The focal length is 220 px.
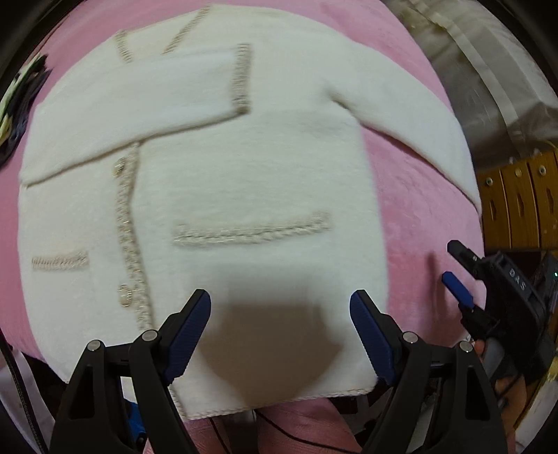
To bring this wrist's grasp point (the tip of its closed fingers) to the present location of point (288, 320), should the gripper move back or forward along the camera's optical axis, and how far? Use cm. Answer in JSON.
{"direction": "forward", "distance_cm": 4.1}

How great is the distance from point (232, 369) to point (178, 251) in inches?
4.46

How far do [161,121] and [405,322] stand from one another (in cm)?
32.6

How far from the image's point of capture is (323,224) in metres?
0.181

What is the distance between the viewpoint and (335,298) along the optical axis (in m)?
0.178

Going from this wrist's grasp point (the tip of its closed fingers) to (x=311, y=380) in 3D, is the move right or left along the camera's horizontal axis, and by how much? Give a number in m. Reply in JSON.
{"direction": "right", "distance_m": 0.033}

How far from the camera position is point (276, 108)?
0.592 feet

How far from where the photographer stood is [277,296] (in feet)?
0.566

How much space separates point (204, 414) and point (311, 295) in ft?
0.541

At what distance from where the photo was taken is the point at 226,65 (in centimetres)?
17.9

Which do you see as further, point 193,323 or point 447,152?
point 447,152

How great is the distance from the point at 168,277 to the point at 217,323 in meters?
0.055

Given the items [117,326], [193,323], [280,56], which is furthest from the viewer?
[280,56]

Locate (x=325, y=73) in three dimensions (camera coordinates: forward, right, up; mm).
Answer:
(192, 56, 189)

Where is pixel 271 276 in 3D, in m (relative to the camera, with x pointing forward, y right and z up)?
(0.173, -0.005, -0.033)

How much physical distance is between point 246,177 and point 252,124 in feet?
0.176

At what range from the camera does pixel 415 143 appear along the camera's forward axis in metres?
0.201

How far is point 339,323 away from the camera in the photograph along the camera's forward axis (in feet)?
0.579

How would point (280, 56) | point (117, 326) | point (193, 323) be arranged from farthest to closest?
point (280, 56) → point (117, 326) → point (193, 323)

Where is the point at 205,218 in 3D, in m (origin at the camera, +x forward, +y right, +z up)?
(0.167, -0.059, 0.015)

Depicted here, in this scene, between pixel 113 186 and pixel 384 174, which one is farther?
pixel 384 174

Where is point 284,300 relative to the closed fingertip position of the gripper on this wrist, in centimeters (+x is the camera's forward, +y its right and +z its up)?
(4.2, 0.6, -1.9)

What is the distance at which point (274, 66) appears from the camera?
0.185m

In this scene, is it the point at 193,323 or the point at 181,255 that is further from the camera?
the point at 181,255

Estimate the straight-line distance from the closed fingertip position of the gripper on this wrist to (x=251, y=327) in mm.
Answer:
58

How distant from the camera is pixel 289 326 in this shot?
171mm

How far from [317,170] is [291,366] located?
0.177m
